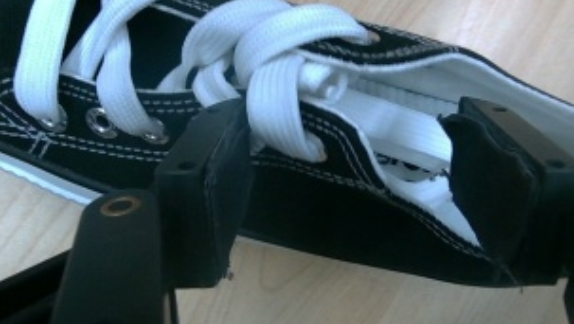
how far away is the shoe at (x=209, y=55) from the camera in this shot 0.11 m
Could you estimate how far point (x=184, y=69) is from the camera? 0.11 m
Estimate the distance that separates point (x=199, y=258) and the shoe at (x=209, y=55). 0.05 m
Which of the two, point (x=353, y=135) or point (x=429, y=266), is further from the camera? Point (x=429, y=266)
